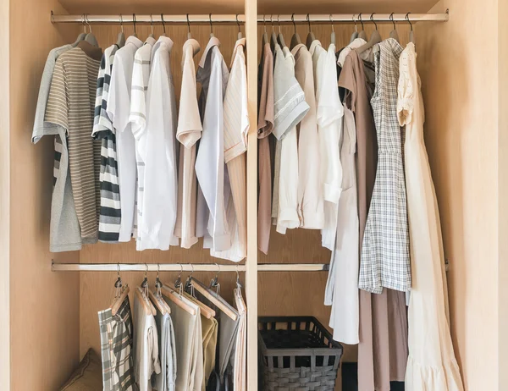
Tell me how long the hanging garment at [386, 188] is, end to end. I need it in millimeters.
880 millimeters
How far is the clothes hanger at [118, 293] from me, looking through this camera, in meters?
2.413 meters
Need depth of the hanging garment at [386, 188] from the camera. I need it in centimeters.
222.9 centimeters
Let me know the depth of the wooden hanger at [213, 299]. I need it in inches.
91.9 inches
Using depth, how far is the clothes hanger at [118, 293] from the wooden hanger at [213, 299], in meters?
0.376 meters
